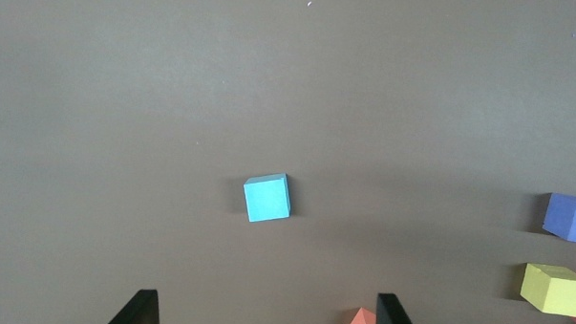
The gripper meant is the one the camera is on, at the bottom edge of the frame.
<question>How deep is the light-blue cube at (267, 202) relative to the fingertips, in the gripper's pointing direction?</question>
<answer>approx. 0.396 metres</answer>
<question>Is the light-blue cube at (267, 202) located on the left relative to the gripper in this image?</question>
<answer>yes</answer>
